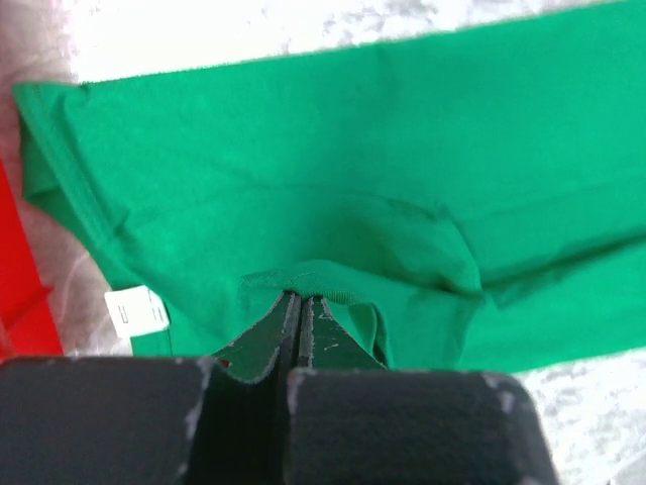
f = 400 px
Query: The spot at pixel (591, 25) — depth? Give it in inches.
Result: 8.7 in
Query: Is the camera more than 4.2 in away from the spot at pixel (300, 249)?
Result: yep
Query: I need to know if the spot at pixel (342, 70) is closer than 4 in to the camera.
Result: nope
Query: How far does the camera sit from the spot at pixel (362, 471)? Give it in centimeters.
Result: 2.9 cm
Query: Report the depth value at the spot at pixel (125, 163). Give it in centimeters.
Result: 21.3 cm
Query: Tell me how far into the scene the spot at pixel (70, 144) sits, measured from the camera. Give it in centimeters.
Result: 20.2 cm
